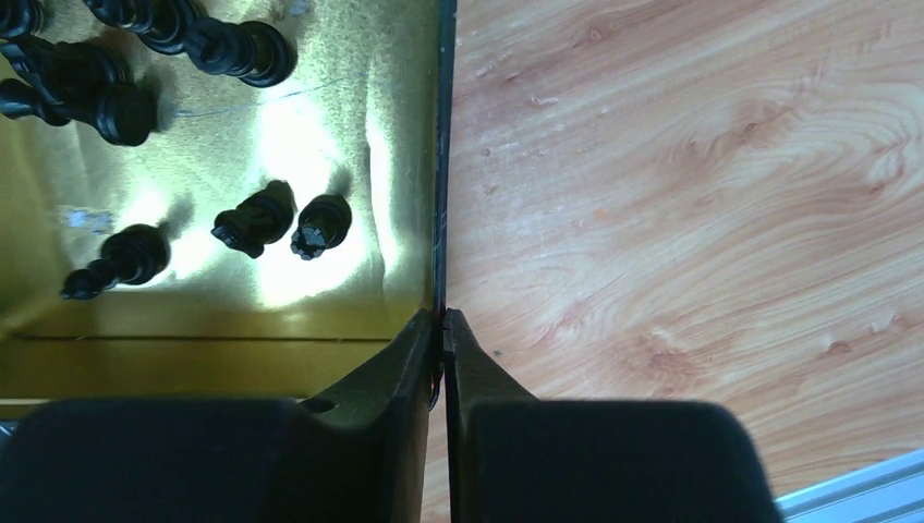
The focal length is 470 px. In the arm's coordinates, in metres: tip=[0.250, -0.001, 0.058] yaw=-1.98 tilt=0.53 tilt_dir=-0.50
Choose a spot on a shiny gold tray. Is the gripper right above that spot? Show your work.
Shiny gold tray: at (242, 326)
Where the gripper would land: (437, 276)
Gap right in the image ≈ -0.079 m
Gap up in the image ≈ -0.021 m
Image right, in the arm's axes = (cos(yaw), sin(yaw)) = (cos(-1.98), sin(-1.98)) = (-0.398, -0.917)
Image up, in the arm's axes = (-sin(yaw), cos(yaw)) = (0.917, -0.398)
Move = gap right * image right + gap up * image up = -0.079 * (-0.398, -0.917) + (-0.021) * (0.917, -0.398) = (0.012, 0.081) m
Goal = tip + move = (0.250, -0.001) + (0.012, 0.081) = (0.262, 0.080) m
Distance to move = sqrt(0.012^2 + 0.081^2) = 0.082 m
Lined up (within 0.02 m)? 0.082 >= 0.02, so no
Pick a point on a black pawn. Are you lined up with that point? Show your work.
Black pawn: at (133, 260)
Where the gripper would land: (437, 276)
Gap right in the image ≈ -0.111 m
Gap up in the image ≈ 0.011 m
Image right, in the arm's axes = (cos(yaw), sin(yaw)) = (cos(-1.98), sin(-1.98)) = (-0.398, -0.917)
Image up, in the arm's axes = (-sin(yaw), cos(yaw)) = (0.917, -0.398)
Move = gap right * image right + gap up * image up = -0.111 * (-0.398, -0.917) + 0.011 * (0.917, -0.398) = (0.054, 0.097) m
Goal = tip + move = (0.250, -0.001) + (0.054, 0.097) = (0.304, 0.096) m
Distance to move = sqrt(0.054^2 + 0.097^2) = 0.111 m
Lined up (within 0.02 m)? 0.111 >= 0.02, so no
